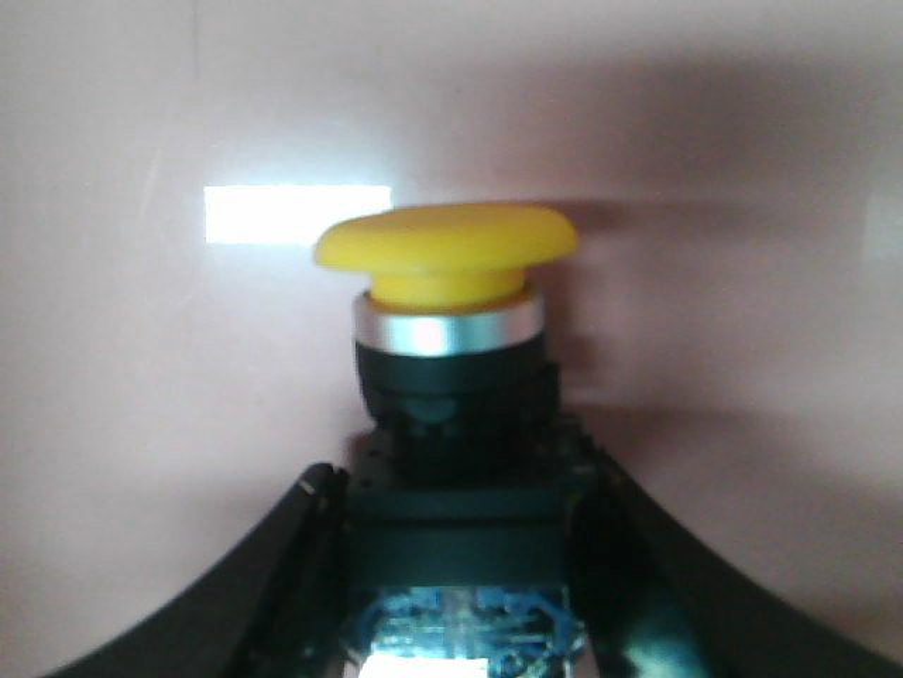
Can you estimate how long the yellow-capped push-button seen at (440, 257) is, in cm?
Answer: My estimate is 3.4 cm.
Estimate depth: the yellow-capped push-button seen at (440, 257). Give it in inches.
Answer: 3.4 in or so.
